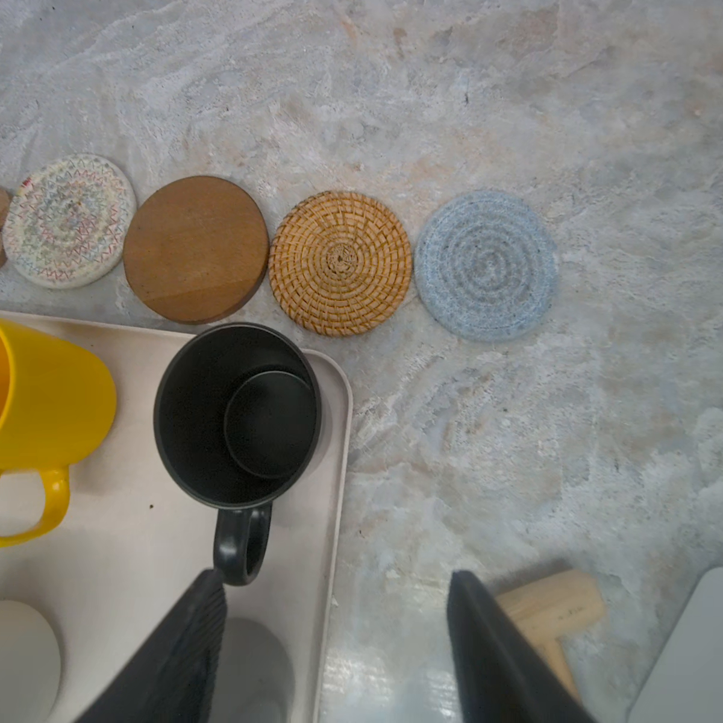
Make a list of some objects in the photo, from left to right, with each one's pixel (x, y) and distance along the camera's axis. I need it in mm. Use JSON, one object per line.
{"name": "speckled white coaster", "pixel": [66, 225], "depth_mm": 317}
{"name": "round wooden coaster", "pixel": [196, 251], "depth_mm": 302}
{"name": "black mug", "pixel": [237, 412], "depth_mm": 283}
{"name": "woven rattan coaster", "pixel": [340, 262], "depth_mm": 301}
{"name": "light blue coaster", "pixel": [485, 269], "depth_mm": 293}

